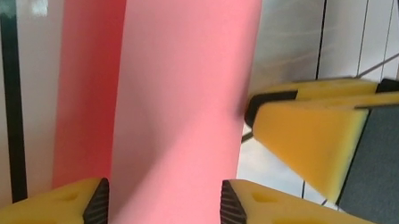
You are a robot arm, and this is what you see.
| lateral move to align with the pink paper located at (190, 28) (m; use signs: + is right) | 0.008 |
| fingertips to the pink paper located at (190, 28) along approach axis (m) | 0.044 |
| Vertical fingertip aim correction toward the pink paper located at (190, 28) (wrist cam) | up |
